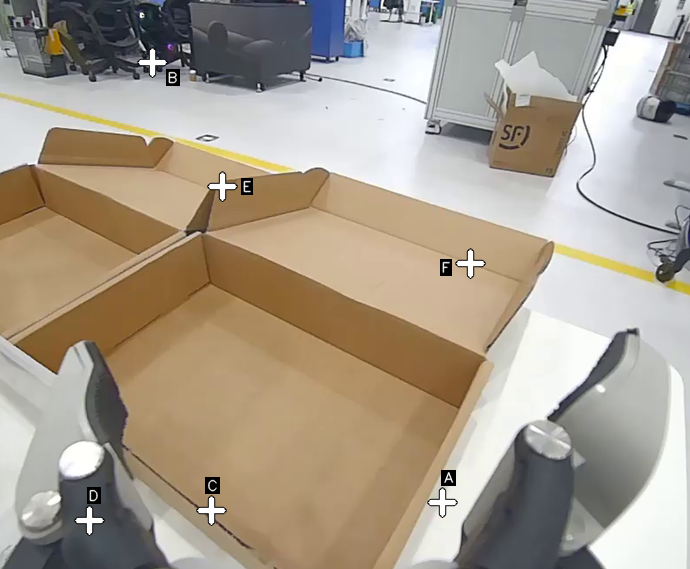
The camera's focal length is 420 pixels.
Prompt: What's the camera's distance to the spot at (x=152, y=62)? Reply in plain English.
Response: Around 4112 millimeters.

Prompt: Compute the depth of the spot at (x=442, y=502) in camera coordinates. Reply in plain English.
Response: Its depth is about 307 millimeters.

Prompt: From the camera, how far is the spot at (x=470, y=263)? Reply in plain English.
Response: I'd estimate 533 millimeters.

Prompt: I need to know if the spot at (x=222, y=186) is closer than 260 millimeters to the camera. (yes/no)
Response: no

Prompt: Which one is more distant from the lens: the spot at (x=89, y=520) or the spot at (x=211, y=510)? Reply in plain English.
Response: That would be the spot at (x=211, y=510).

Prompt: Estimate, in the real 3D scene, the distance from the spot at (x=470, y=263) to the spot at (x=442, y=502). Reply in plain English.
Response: Estimated: 307 millimeters.

